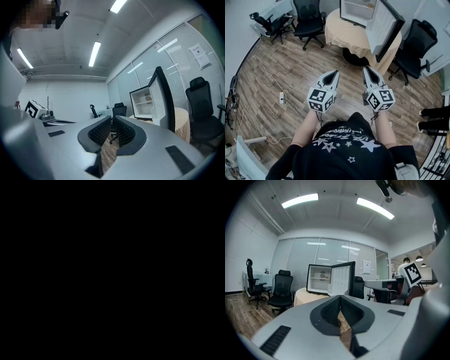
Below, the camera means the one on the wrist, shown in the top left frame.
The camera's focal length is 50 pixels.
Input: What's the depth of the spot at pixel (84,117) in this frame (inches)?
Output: 99.7 inches
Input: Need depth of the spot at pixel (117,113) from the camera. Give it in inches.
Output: 66.5 inches
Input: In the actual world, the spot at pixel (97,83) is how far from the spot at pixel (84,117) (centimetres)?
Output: 220.6 centimetres
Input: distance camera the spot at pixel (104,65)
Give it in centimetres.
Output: 331.1 centimetres
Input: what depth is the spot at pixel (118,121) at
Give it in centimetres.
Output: 8.9 centimetres
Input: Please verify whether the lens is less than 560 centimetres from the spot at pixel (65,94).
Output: yes
